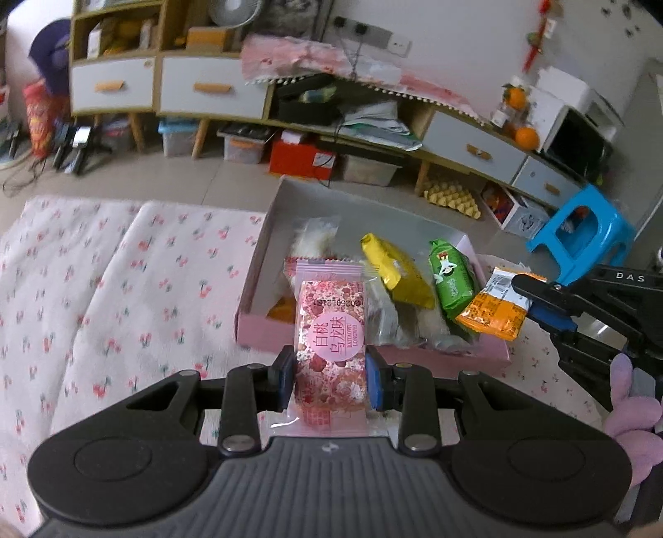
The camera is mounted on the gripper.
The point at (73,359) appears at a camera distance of 18.0 cm.
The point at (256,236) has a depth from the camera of 32.6 cm.
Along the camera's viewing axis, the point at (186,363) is 21.3 cm out.
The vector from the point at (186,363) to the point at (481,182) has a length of 156.9 cm.
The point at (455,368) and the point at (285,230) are 22.7 cm apart.
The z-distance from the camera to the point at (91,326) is 20.4 cm.
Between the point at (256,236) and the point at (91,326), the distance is 19.4 cm.
